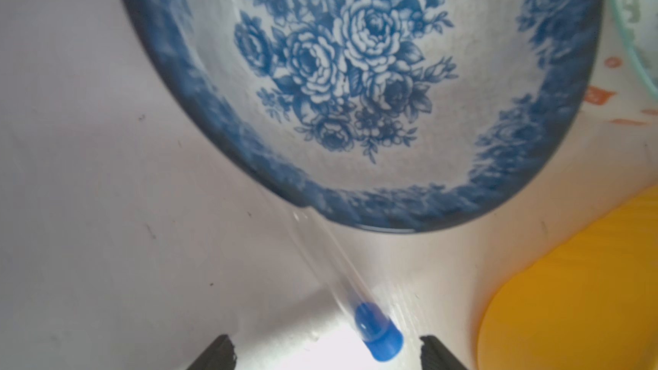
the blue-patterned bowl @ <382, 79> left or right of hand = right
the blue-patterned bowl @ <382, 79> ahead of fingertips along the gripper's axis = 2.0 inches
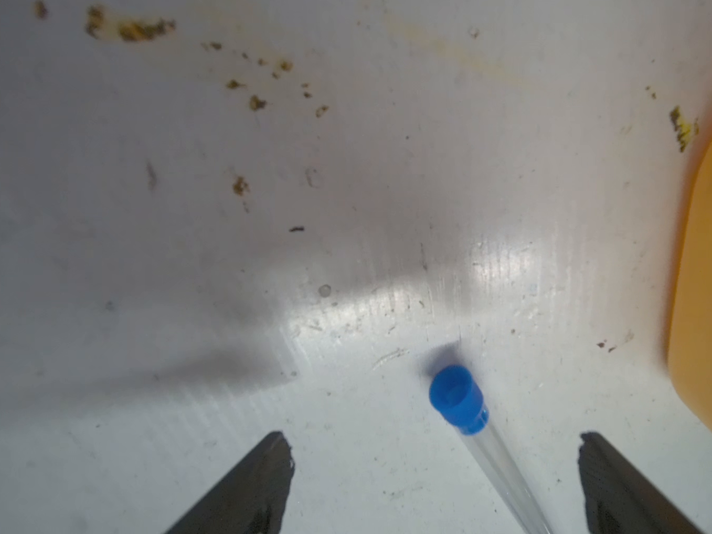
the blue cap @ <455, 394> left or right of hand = right
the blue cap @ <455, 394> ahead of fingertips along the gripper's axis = 0.9 inches
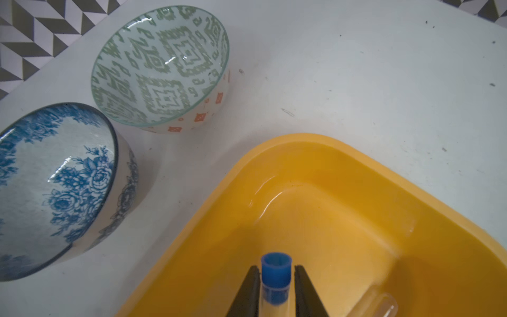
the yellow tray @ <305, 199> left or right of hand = right
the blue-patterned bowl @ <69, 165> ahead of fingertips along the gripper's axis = 3.4 inches
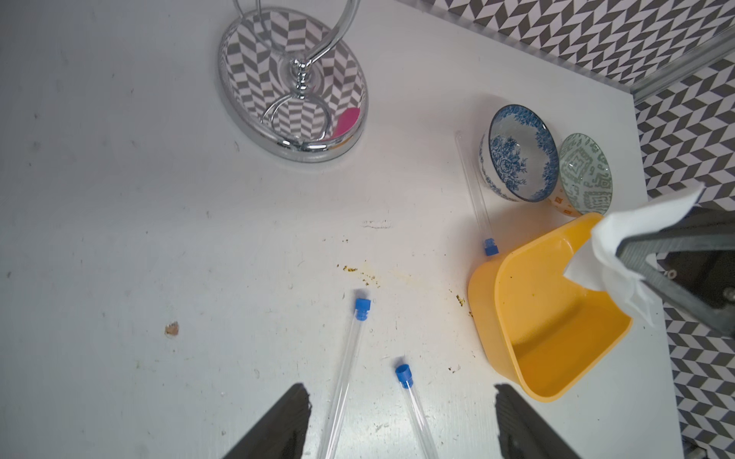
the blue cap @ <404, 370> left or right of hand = right
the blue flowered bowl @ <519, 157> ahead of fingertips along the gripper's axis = 12.7 inches
